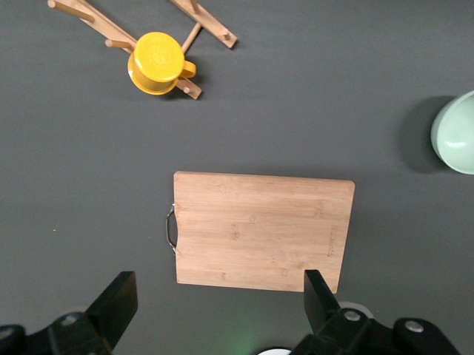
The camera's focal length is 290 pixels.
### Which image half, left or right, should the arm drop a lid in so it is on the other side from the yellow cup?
Right

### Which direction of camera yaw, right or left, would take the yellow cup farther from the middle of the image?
Right

